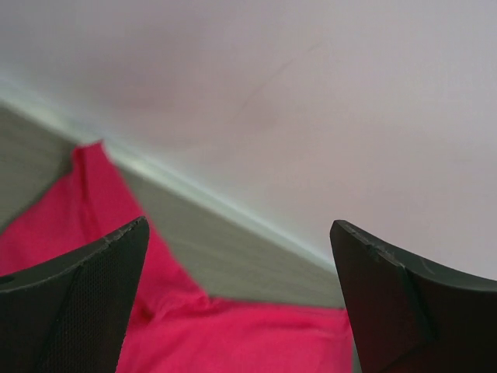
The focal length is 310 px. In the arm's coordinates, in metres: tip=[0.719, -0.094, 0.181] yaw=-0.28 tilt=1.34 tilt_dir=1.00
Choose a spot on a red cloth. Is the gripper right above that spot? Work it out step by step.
Red cloth: pixel (182, 330)
Where the gripper would land: (96, 250)
Error right in the picture: about 0.088 m
Error up in the picture: about -0.065 m
Picture right, in the arm's axes = (cos(yaw), sin(yaw)) = (cos(-0.28), sin(-0.28)) = (0.961, -0.276)
Picture up, in the arm's axes = (-sin(yaw), cos(yaw)) = (0.276, 0.961)
Move = error right * picture right + error up * picture up = 0.088 * (0.961, -0.276) + (-0.065) * (0.276, 0.961) = (0.067, -0.087) m
Goal = tip + move = (0.719, -0.094) + (0.067, -0.087) = (0.786, -0.181) m
Length of the move = sqrt(0.067^2 + (-0.087)^2) = 0.110 m
Lined up (within 0.02 m)? 0.110 >= 0.02, so no
